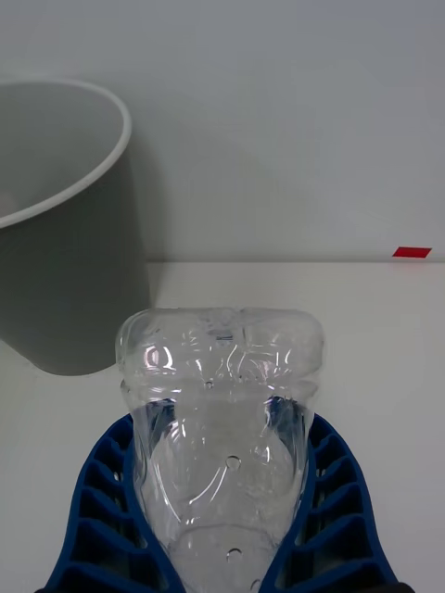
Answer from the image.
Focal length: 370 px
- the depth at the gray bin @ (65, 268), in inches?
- 10.3 inches
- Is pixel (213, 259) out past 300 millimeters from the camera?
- yep
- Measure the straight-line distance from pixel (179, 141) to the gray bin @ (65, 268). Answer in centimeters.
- 18.5 centimeters
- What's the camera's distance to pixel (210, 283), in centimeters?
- 47.1 centimeters
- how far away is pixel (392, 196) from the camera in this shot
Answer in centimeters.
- 40.8 centimeters
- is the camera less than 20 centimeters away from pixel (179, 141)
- nope
